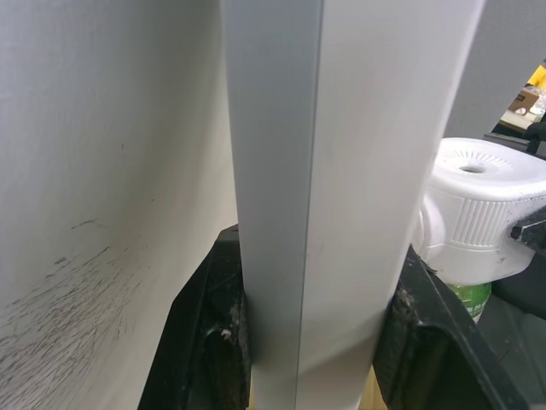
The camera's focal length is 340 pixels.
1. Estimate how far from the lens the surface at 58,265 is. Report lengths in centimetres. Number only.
8.3
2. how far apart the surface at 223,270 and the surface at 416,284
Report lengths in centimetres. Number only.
3.7
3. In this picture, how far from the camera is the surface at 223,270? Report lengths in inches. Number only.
2.7
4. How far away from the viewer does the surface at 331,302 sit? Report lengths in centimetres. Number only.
6.0
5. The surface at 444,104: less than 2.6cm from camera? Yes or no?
No
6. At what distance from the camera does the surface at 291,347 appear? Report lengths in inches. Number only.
2.7
